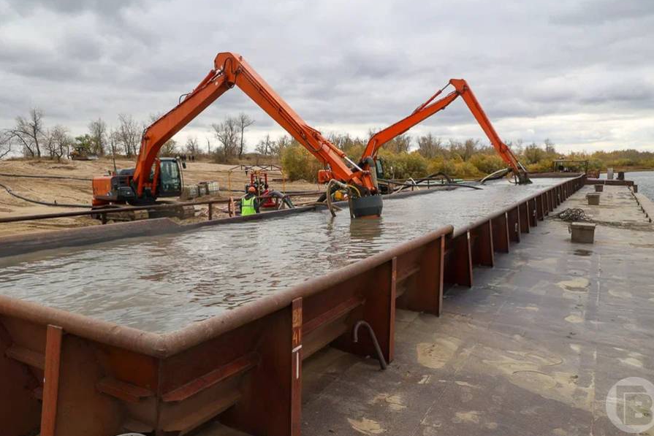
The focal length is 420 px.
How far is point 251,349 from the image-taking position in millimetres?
2056

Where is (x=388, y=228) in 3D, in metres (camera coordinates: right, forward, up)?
(0.75, 5.09, -0.13)

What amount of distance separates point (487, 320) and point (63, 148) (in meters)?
63.7

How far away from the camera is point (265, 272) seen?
9.43ft

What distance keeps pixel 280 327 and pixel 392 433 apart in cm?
87

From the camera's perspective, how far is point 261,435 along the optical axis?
2110 mm

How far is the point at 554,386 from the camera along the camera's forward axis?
8.77 feet

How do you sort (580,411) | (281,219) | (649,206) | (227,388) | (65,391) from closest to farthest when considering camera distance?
(65,391) < (227,388) < (580,411) < (281,219) < (649,206)

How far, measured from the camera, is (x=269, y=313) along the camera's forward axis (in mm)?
1777

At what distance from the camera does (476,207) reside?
8064mm

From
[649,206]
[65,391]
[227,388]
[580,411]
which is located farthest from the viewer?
[649,206]

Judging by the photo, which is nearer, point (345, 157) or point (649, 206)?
point (345, 157)

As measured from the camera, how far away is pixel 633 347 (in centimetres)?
323

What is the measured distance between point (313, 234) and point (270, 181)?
32.6 meters

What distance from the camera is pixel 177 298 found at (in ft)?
7.54

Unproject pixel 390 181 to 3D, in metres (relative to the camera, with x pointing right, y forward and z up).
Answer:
(1.81, 11.90, 1.05)

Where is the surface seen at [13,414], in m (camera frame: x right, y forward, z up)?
(-1.49, 1.99, -0.93)

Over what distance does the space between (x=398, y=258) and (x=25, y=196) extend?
75.0 ft

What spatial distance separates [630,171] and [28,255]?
8671 centimetres

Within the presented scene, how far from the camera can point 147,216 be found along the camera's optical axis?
1231 centimetres

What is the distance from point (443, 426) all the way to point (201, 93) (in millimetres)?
8103

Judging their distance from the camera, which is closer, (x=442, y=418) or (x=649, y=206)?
(x=442, y=418)
